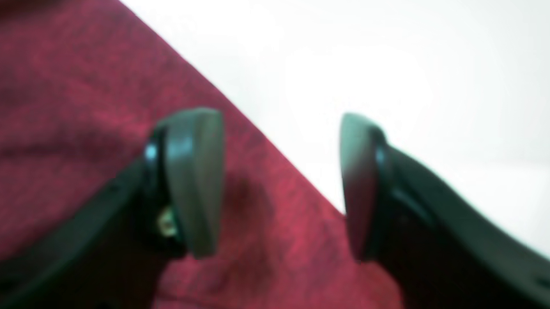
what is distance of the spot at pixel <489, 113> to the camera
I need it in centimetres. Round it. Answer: 17 centimetres
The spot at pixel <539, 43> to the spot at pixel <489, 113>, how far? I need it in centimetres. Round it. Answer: 5 centimetres
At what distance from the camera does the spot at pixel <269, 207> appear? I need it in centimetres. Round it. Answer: 15 centimetres
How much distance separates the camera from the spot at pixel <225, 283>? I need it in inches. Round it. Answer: 5 inches
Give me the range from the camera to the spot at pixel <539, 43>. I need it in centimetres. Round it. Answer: 18 centimetres
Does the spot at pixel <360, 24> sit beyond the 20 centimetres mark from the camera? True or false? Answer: false
